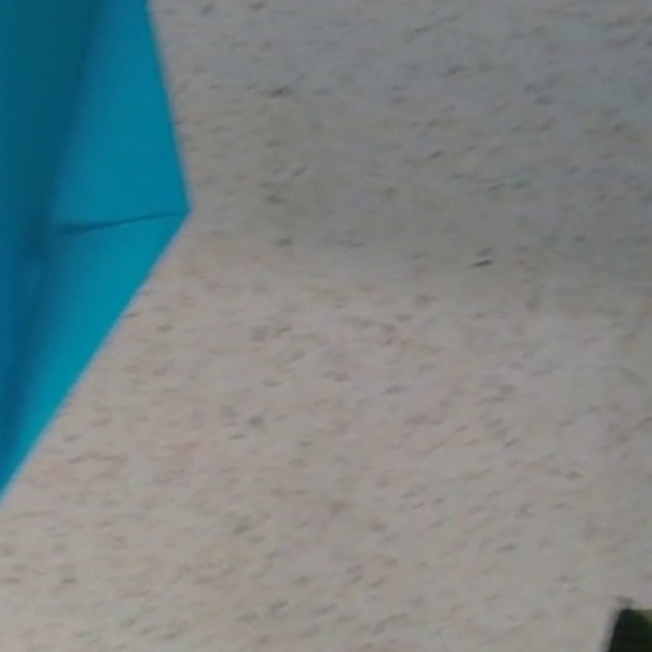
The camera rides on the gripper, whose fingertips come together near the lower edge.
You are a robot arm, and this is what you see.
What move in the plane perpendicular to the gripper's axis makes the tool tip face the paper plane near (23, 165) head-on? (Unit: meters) Left by 0.095 m; up by 0.009 m.
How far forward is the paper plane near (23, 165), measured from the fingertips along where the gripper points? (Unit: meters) 0.214 m.
